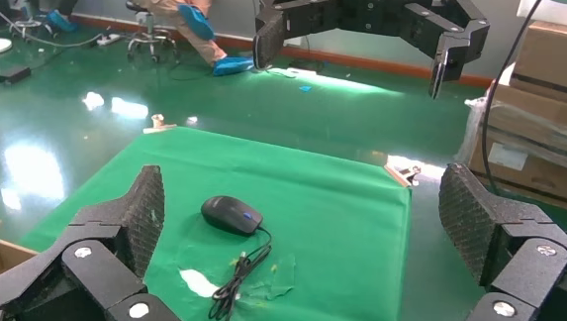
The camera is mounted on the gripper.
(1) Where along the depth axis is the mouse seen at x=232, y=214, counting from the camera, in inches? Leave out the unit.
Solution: 28.3
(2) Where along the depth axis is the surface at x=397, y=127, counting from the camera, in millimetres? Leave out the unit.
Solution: 2735
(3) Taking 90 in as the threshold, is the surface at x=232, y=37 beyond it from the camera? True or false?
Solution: true
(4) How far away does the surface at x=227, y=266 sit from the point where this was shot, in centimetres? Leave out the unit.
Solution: 66.5
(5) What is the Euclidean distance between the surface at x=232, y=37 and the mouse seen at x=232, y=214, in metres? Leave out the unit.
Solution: 3.250
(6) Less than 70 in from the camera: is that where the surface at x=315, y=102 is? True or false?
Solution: false
